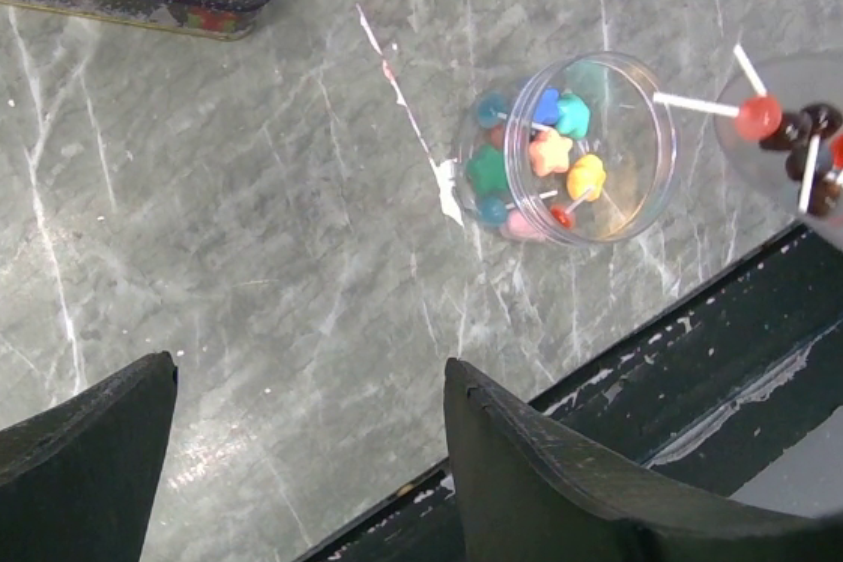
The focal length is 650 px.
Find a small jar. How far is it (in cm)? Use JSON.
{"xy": [567, 134], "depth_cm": 32.1}
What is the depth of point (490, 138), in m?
0.309
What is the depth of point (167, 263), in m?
0.288
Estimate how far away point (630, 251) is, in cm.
35.4
